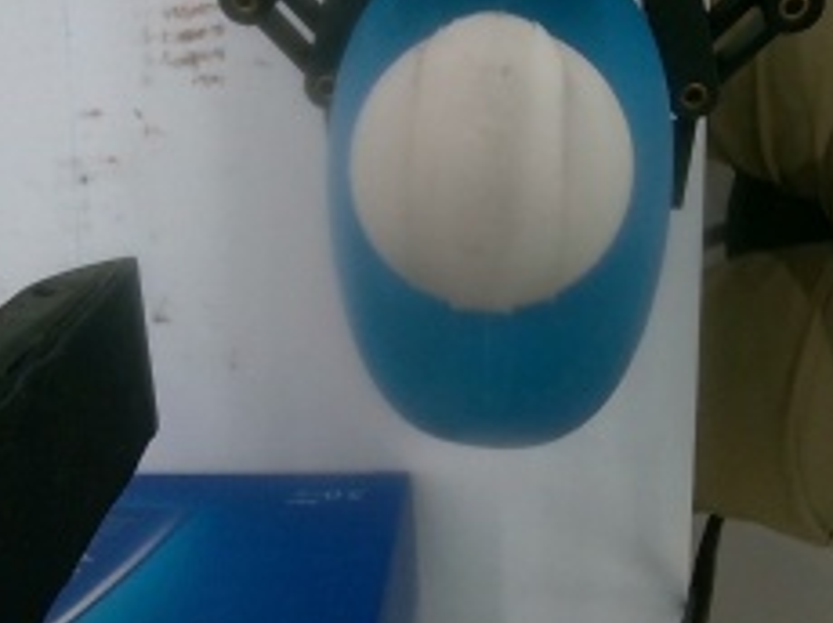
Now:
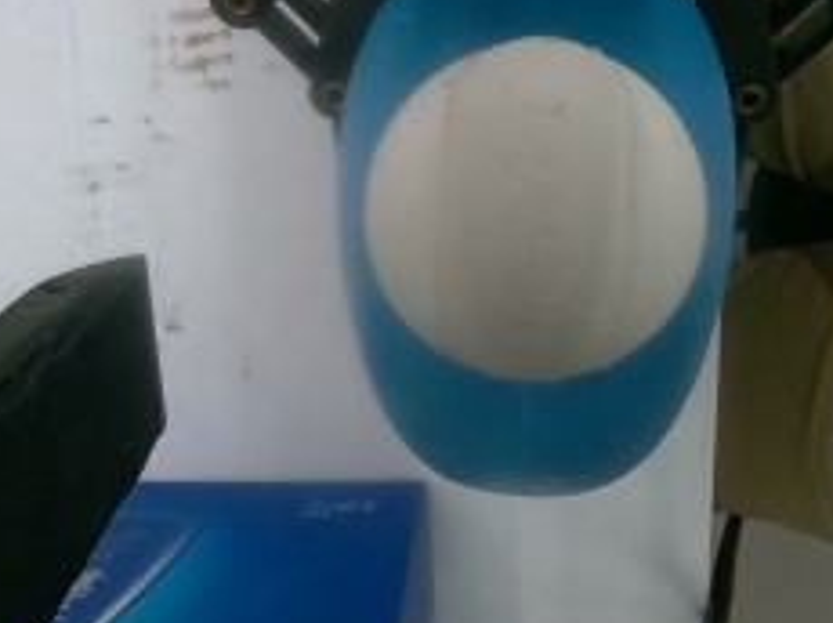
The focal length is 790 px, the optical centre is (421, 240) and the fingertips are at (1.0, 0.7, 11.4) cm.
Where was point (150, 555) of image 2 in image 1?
[135, 540]
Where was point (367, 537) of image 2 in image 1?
[352, 524]
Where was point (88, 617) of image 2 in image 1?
[74, 596]
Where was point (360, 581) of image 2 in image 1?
[345, 563]
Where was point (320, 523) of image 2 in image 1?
[306, 510]
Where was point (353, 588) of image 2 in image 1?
[338, 569]
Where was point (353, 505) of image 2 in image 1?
[338, 494]
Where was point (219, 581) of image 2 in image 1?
[205, 563]
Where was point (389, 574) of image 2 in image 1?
[374, 556]
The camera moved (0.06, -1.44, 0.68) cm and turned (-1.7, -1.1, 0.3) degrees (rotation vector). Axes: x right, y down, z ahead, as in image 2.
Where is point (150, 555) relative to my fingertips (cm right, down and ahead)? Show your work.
Same point in image 1: (135, 540)
Lens distortion: small
Corrected for the turn = (135, 540) rotated by (1.7, 1.1, -0.3) degrees = (156, 513)
Disparity in y = 513 − 555 = -42 px
Pixels from centre = 513 − 240 = 273 px
Depth = (focal length × move down − pixels from centre × move ahead) / disparity = (790 × (-1.44) − 273 × 0.68) / (-42) = (-1137.6 − 185.64) / (-42) = -1323.24 / (-42) = 31.5 cm
Right of the camera ≈ -10.9 cm
Down from the camera ≈ 12.7 cm
Offset = (right, down, depth) − fingertips = (-10.9, 12.7, 31.5) − (1.0, 0.7, 11.4) = (-11.9, 12.0, 20.1) cm
Between the fingers? no
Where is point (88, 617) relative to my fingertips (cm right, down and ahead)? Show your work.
Same point in image 1: (74, 596)
Lens distortion: small
Corrected for the turn = (74, 596) rotated by (1.7, 1.1, -0.3) degrees = (98, 567)
Disparity in y = 567 − 617 = -50 px
Pixels from centre = 567 − 240 = 327 px
Depth = (focal length × move down − pixels from centre × move ahead) / disparity = (790 × (-1.44) − 327 × 0.68) / (-50) = (-1137.6 − 222.36) / (-50) = -1359.96 / (-50) = 27.2 cm
Right of the camera ≈ -11.6 cm
Down from the camera ≈ 13.1 cm
Offset = (right, down, depth) − fingertips = (-11.6, 13.1, 27.2) − (1.0, 0.7, 11.4) = (-12.6, 12.4, 15.8) cm
Between the fingers? no
